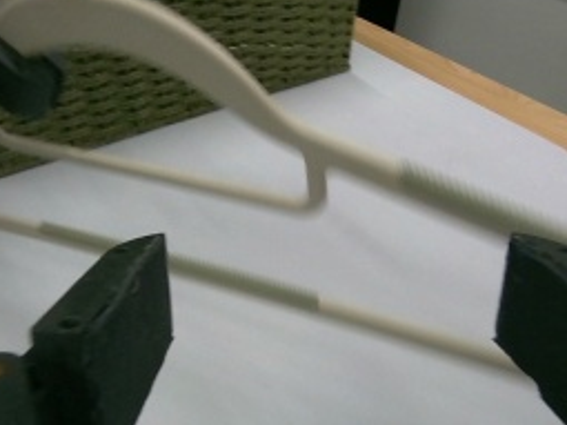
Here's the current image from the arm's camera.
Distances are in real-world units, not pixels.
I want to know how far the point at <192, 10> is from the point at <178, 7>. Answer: 0.011m
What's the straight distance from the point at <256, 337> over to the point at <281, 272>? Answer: 0.051m
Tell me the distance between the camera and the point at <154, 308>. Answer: 0.090m
